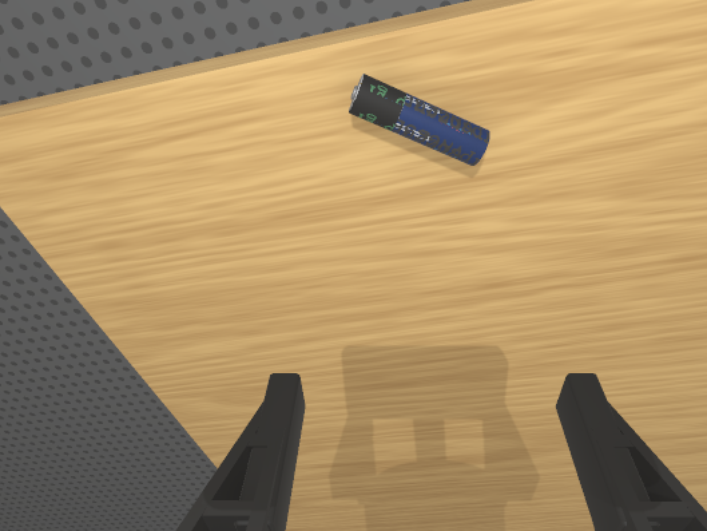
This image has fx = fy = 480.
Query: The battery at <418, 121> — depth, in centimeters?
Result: 21.6
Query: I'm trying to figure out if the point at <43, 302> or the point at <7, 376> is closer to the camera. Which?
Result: point at <43, 302>
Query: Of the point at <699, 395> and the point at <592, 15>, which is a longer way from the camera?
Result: point at <699, 395>
